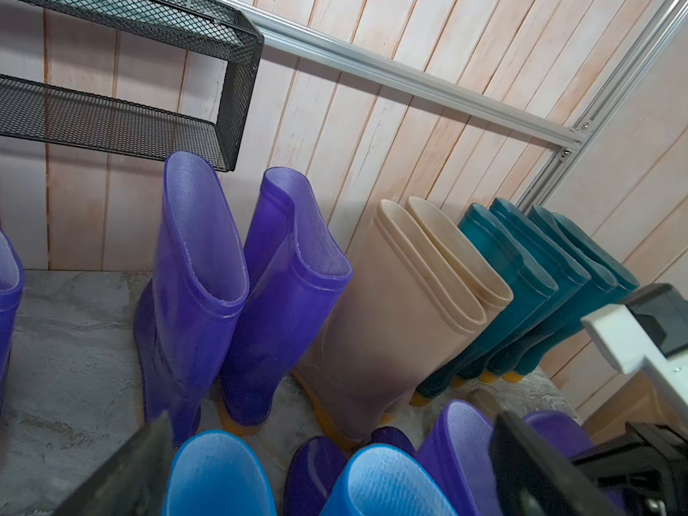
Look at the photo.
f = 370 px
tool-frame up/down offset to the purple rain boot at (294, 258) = 7.3 centimetres down
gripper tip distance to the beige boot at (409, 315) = 27.7 centimetres
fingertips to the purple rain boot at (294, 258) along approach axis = 18.9 centimetres
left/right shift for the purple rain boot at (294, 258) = 3.0 centimetres left
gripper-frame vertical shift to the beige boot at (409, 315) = 15.3 centimetres down
